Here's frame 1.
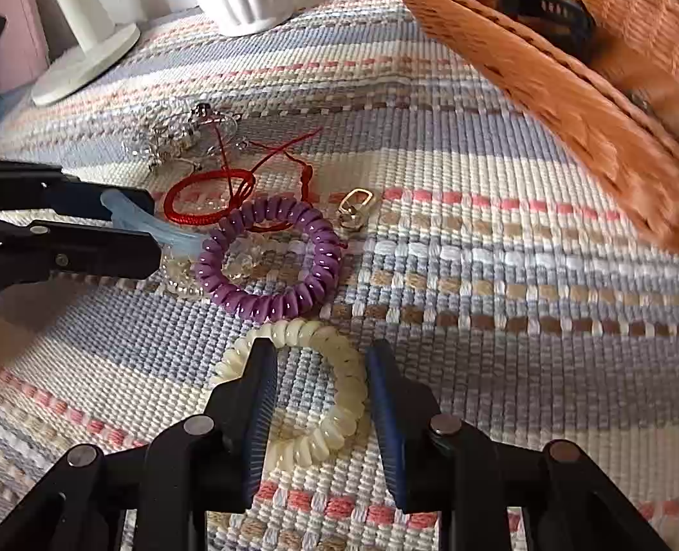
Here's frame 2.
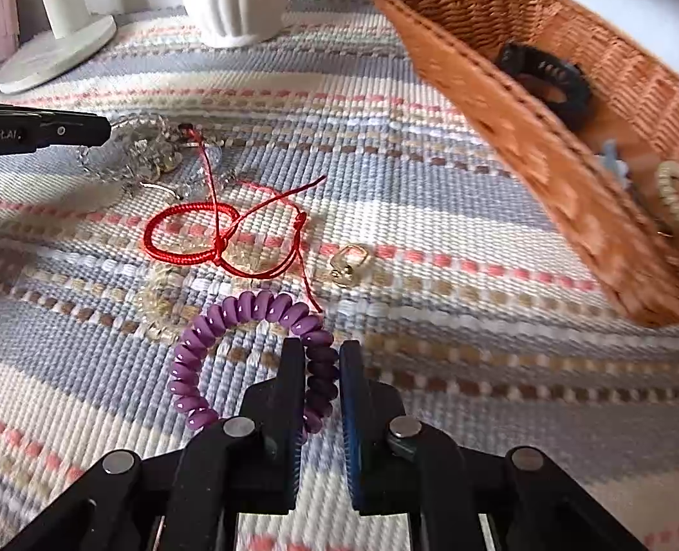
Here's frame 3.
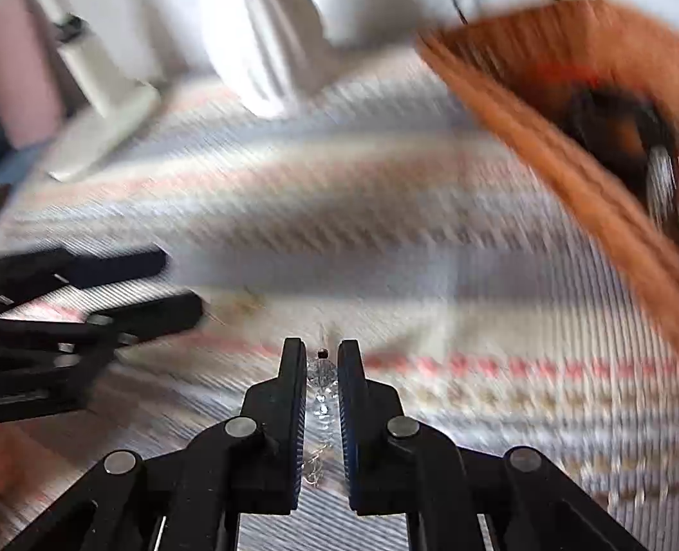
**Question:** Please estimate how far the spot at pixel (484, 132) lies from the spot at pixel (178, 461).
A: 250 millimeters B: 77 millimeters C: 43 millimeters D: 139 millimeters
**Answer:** A

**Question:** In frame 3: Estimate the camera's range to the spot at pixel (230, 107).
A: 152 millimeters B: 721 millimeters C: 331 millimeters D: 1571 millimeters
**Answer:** C

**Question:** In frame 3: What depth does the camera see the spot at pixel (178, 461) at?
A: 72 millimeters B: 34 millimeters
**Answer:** A

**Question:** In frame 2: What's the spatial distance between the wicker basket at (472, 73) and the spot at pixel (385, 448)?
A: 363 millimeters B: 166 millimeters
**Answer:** B

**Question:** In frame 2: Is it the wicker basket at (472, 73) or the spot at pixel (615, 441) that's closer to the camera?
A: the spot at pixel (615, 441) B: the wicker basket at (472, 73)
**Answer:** A

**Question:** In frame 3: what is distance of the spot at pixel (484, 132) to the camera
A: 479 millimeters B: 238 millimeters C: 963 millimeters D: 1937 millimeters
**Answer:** B

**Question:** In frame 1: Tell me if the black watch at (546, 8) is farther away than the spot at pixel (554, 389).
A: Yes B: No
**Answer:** A

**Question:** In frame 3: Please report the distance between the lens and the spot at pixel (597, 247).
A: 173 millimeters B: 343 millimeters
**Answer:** A

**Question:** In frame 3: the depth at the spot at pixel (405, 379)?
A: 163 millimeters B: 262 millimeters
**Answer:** A

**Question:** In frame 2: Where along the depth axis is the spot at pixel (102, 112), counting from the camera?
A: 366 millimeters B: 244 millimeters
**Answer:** B

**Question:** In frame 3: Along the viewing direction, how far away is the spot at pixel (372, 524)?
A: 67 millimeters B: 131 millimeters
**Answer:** B

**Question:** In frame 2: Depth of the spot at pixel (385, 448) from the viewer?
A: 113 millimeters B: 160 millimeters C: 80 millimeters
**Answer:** C

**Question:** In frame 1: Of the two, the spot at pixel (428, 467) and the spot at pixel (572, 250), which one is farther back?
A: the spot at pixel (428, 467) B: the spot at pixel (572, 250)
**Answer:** B

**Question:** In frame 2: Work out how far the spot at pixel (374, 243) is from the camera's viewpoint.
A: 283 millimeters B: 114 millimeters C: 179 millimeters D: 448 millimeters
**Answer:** C

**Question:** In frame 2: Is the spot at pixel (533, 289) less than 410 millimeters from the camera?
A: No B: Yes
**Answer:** B

